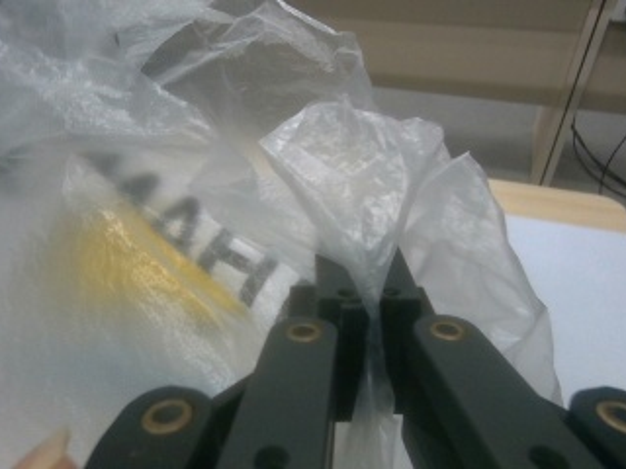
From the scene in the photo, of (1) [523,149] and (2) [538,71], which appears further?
(1) [523,149]

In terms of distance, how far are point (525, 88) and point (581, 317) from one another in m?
1.396

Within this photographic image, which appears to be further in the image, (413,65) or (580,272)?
(413,65)

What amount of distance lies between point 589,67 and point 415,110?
105.3cm

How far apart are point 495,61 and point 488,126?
0.764m

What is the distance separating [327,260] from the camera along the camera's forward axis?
104 mm

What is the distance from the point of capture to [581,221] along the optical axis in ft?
1.338

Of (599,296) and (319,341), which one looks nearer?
(319,341)

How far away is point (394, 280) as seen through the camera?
9.0cm

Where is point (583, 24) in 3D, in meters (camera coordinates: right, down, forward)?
(0.817, -0.634, 1.269)

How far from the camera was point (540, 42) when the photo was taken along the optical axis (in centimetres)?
134.4

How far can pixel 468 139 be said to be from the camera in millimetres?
2043

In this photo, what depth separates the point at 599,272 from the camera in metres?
0.324

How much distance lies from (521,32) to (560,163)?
1.870 ft

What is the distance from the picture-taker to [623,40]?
122.6 cm

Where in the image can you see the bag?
(360, 176)

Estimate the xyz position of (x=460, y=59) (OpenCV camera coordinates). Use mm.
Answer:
(516, -611, 1476)

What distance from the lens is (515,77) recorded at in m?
1.440
